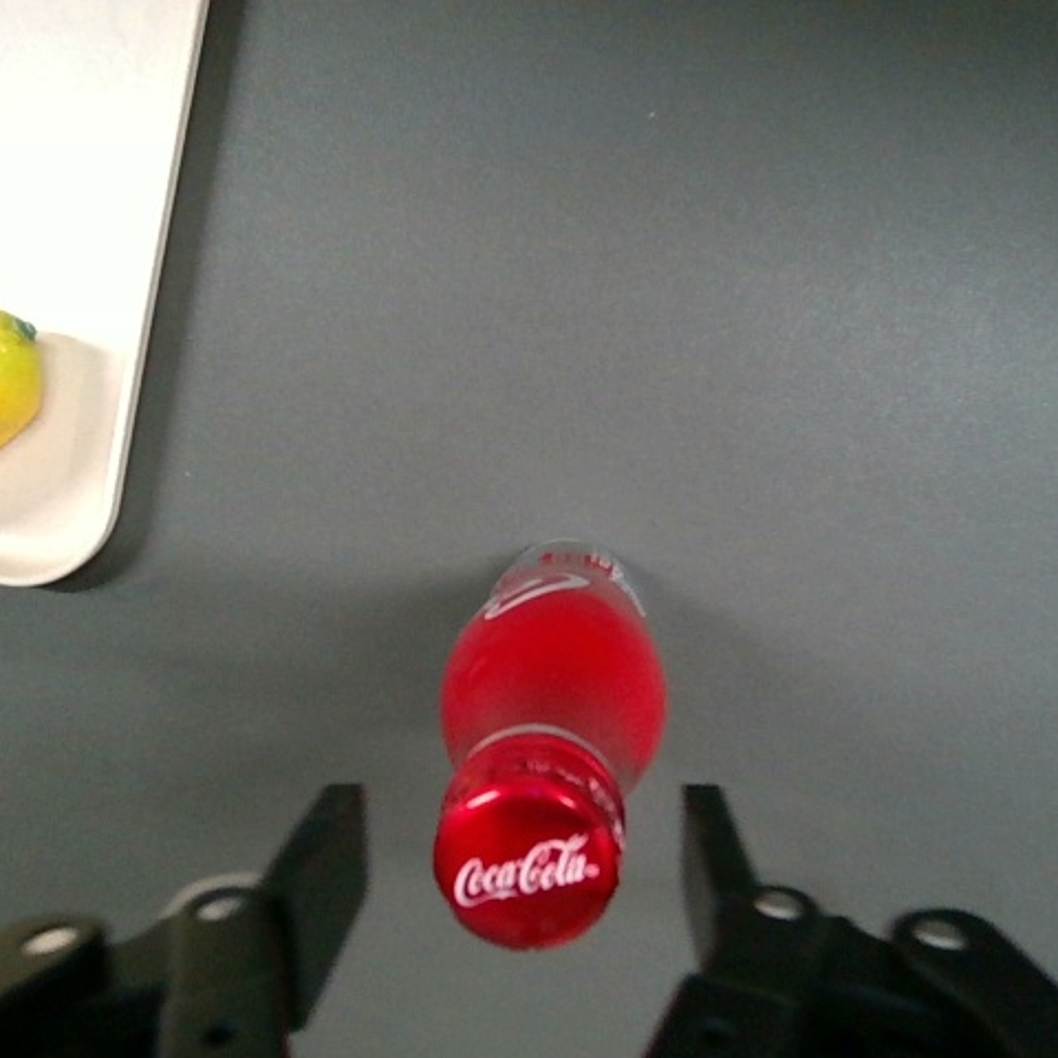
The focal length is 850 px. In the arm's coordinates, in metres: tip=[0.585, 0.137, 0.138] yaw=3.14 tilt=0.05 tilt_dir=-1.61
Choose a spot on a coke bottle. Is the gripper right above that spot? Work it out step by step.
Coke bottle: at (552, 730)
Spot straight below the gripper: (512, 821)
Gap right in the picture ≈ 0.008 m
Gap up in the picture ≈ 0.023 m
Picture right, in the arm's axes = (cos(yaw), sin(yaw)) = (cos(3.14), sin(3.14)) = (-1.000, 0.002)
Picture up, in the arm's axes = (-sin(yaw), cos(yaw)) = (-0.002, -1.000)
Move = gap right × picture right + gap up × picture up = 0.008 × (-1.000, 0.002) + 0.023 × (-0.002, -1.000) = (-0.008, -0.023) m
Goal = tip + move = (0.585, 0.137) + (-0.008, -0.023) = (0.577, 0.114) m
Distance to move = √((-0.008)² + (-0.023)²) = 0.024 m
Lined up (within 0.02 m)? 0.024 ≥ 0.02, so no
